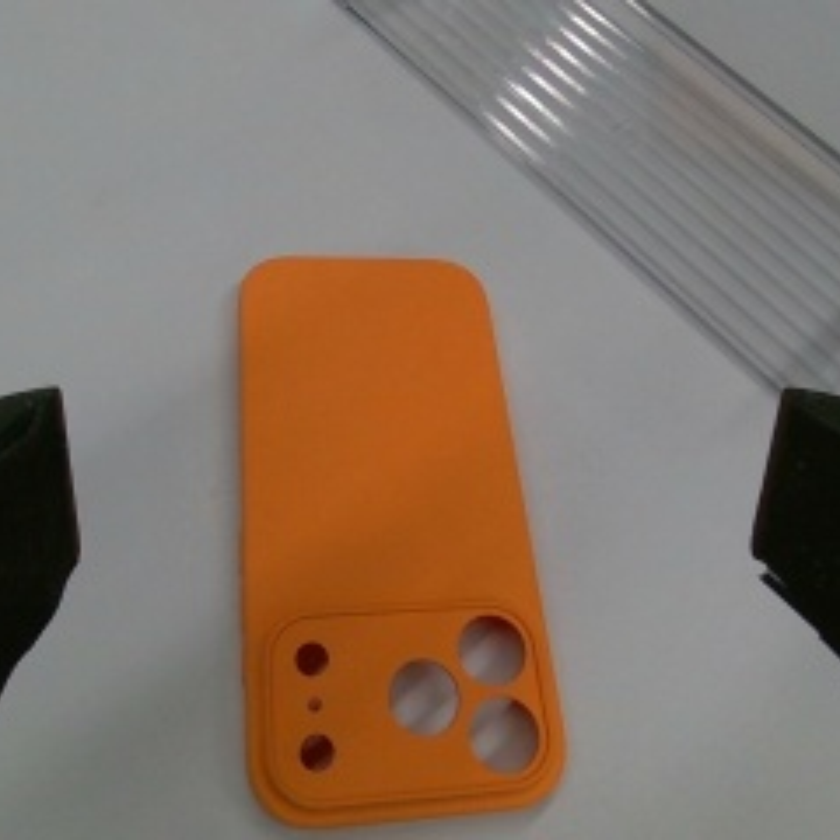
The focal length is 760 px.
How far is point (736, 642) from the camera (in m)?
0.208
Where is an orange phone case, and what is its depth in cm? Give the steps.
Location: (386, 526)
Endpoints: (244, 545), (530, 532)
Apparent size = √((530 − 244)² + (545 − 532)²) = 286 px
True size ≈ 7.5 cm
Depth = focal length × true size / apparent size = 760 × 7.5 / 286 = 19.9 cm
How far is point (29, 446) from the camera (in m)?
0.072
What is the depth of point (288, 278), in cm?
22.5
